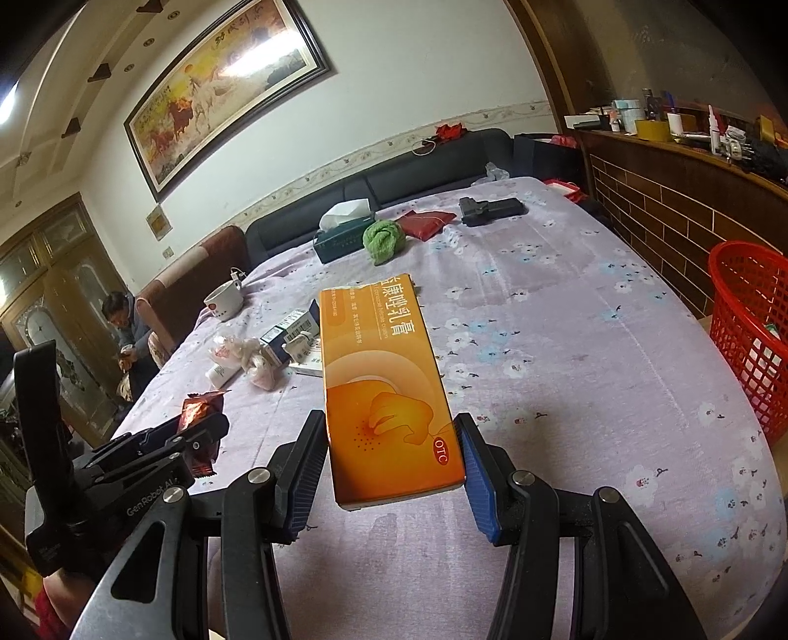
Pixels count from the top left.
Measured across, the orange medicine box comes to 1.7 inches.
